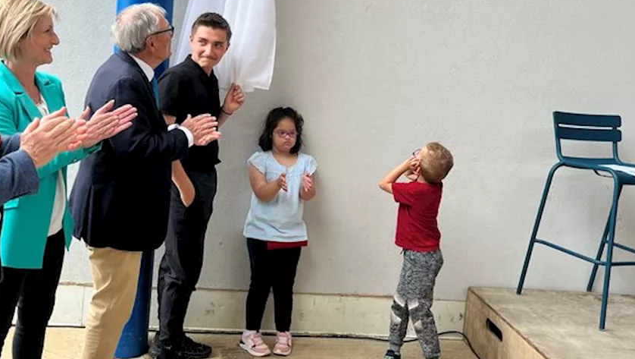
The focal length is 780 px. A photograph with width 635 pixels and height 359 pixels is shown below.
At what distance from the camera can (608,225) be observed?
4.33 m

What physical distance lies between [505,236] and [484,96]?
2.58 feet

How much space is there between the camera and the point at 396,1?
4.19 m

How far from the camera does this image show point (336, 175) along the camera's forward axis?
421 cm

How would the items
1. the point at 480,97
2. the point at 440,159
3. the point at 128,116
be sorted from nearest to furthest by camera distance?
the point at 128,116 < the point at 440,159 < the point at 480,97

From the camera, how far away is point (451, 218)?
431 cm

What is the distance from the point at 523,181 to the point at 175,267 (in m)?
2.04

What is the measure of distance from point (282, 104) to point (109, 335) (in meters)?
1.74

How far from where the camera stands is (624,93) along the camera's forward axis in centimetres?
441

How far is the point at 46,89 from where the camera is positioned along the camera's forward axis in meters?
2.59

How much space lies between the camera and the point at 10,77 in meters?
2.38

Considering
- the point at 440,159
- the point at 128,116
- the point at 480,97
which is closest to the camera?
the point at 128,116

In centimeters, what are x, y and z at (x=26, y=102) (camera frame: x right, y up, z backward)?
(-91, 24, -240)

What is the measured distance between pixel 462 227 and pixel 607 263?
2.87ft

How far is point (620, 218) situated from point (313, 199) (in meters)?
1.77

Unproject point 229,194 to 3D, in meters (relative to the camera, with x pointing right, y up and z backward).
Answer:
(-0.47, -0.08, -4.13)

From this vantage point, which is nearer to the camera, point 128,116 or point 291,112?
point 128,116

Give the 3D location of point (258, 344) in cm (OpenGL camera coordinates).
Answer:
(-30, -83, -387)

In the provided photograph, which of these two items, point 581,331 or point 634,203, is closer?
point 581,331

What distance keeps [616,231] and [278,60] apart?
2.16 metres

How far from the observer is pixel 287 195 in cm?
393

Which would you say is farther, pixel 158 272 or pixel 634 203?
pixel 634 203

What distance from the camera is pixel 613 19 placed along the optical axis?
172 inches
